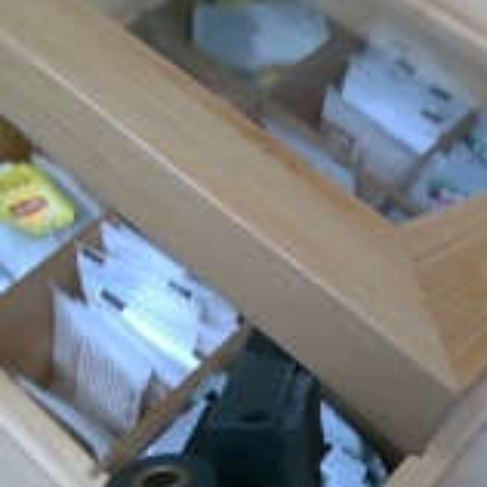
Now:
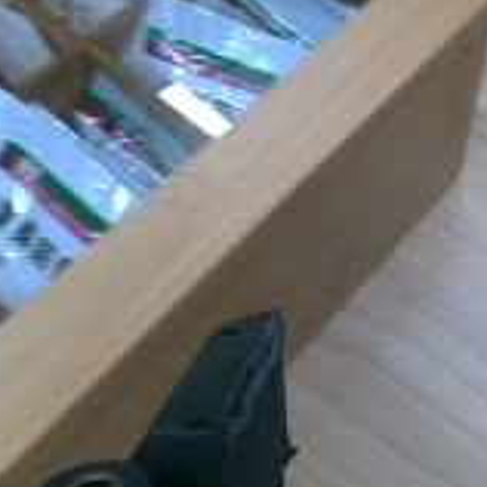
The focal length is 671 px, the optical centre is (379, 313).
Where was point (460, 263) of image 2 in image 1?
out of view
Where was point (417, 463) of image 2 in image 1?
out of view
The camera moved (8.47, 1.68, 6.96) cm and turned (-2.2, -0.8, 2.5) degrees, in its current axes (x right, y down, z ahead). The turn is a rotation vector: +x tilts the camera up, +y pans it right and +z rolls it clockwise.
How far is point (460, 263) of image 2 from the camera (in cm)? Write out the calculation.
Match in image 1: out of view, so can't triangulate
Depth ≈ 24.2 cm
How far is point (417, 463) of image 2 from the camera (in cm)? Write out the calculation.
Match in image 1: out of view, so can't triangulate
Depth ≈ 21.2 cm
